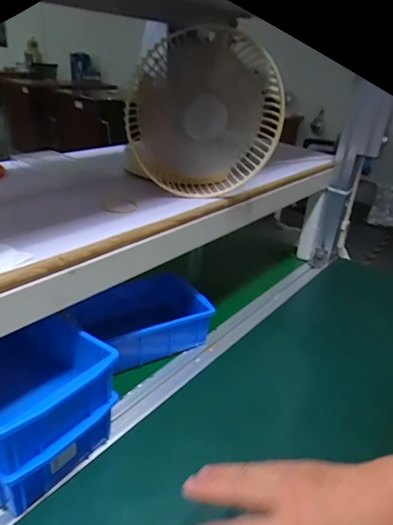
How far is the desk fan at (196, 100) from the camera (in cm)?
55.4
